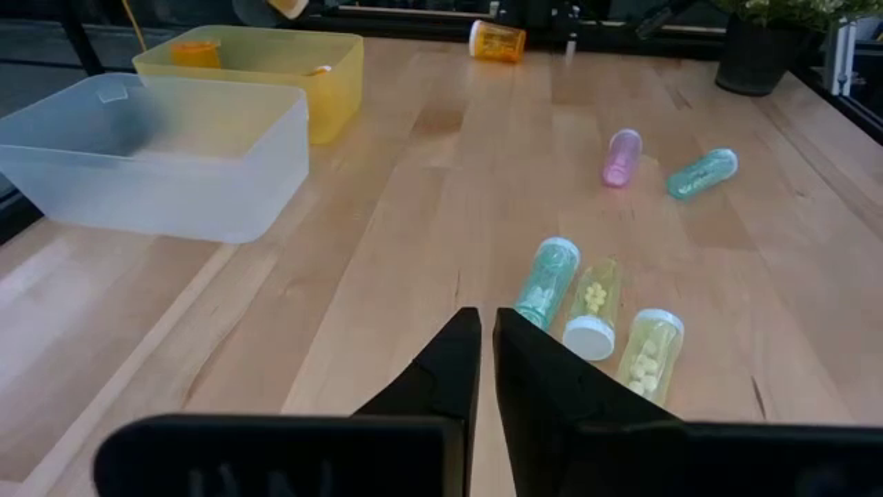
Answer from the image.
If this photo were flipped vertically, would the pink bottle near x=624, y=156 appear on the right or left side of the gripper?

right

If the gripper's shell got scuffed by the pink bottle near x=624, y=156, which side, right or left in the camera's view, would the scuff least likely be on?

left

